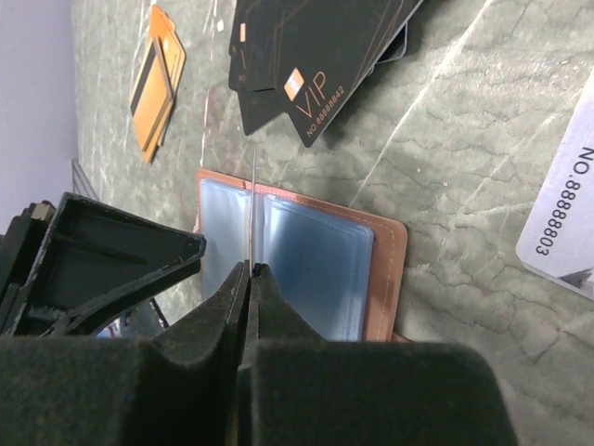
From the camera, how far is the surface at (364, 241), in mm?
About 153mm.
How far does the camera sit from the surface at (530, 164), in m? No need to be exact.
Maybe 0.11m.
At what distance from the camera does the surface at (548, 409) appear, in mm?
Depth: 110mm.
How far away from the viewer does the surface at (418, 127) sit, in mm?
Looks like 132mm.
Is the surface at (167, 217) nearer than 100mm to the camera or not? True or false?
false
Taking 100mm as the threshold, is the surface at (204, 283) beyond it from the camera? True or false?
true
